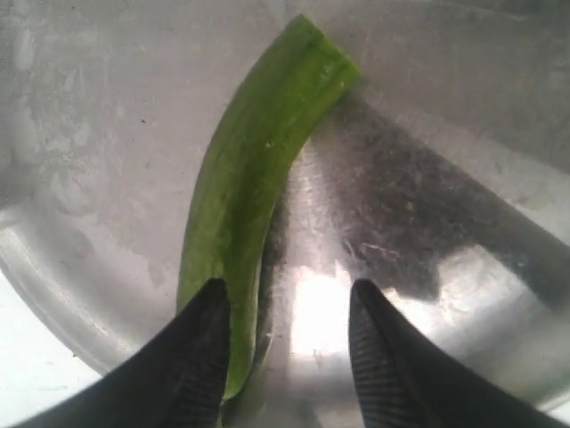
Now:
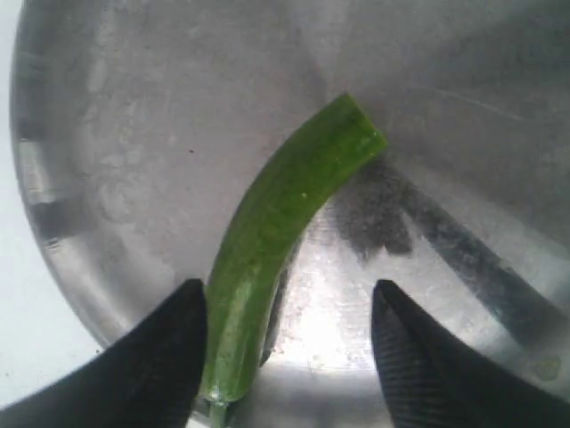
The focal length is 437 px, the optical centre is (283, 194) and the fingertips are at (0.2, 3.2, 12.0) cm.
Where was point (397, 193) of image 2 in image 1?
[385, 133]
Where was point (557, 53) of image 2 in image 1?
out of view
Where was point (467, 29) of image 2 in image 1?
out of view
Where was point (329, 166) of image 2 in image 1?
[292, 105]
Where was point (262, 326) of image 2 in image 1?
[249, 308]
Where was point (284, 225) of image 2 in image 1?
[250, 186]
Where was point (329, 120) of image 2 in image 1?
[285, 49]
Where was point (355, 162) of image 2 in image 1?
[324, 97]
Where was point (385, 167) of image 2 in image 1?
[366, 103]
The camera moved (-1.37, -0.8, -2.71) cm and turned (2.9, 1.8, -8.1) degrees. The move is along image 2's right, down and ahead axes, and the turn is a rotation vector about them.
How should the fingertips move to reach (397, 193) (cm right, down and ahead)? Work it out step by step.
Match in image 1: (385, 133)
Lens distortion: small
With the camera's turn undone = (385, 133) rotated by (-2.9, -1.8, 8.1) degrees = (376, 169)
Parallax in y = 169 - 193 = -24 px
Pixels from centre = 169 - 194 = -25 px
Depth = (focal length · move down - pixels from centre · move ahead) / parallax = (437 · (-0.8) - (-25) · (-2.71)) / (-24) = (-349.6 - 67.75) / (-24) = -417.35 / (-24) = 17.4 cm
Right of the camera = (x - centre x) · depth / focal length = (397 - 283) · 17.4 / 437 = 4.5 cm
Down from the camera = (y - centre y) · depth / focal length = (193 - 194) · 17.4 / 437 = 0.0 cm
Offset = (right, down, depth) - fingertips = (4.5, 0.0, 17.4) - (0.2, 3.2, 12.0) = (4.3, -3.2, 5.4) cm
Would the fingertips close on that exact spot? no
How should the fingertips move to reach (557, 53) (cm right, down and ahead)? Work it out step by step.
Match in image 1: out of view, so can't triangulate
Estimated depth ≈ 14.7 cm
Right of the camera = (x - centre x) · depth / focal length = (557 - 283) · 14.7 / 437 = 9.2 cm
Down from the camera = (y - centre y) · depth / focal length = (53 - 194) · 14.7 / 437 = -4.7 cm
Offset = (right, down, depth) - fingertips = (9.2, -4.7, 14.7) - (0.2, 3.2, 12.0) = (9.0, -7.9, 2.7) cm
Would the fingertips close on that exact spot? no
